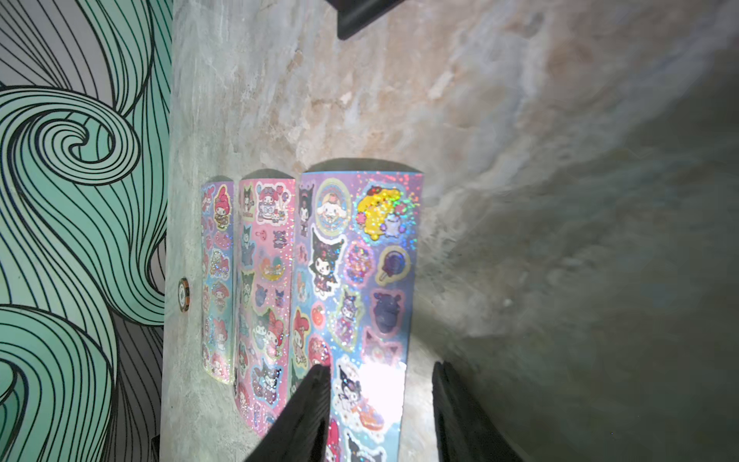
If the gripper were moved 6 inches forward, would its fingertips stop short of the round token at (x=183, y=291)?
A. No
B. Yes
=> B. Yes
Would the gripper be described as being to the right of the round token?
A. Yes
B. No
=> A. Yes
